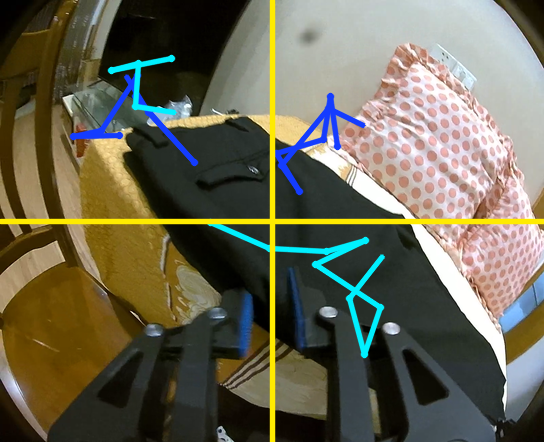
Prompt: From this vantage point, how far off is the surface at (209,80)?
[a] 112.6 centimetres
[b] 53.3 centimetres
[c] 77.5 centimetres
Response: [b] 53.3 centimetres

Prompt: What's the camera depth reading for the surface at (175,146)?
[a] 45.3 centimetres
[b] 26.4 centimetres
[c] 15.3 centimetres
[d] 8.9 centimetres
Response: [c] 15.3 centimetres

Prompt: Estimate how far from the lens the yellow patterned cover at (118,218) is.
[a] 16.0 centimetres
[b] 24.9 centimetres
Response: [a] 16.0 centimetres

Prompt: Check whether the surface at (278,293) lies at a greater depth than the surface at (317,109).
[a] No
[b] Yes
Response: [a] No

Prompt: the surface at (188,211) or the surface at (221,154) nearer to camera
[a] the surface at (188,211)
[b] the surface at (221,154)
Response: [a] the surface at (188,211)

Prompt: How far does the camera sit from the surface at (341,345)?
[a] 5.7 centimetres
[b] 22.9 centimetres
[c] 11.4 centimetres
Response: [a] 5.7 centimetres

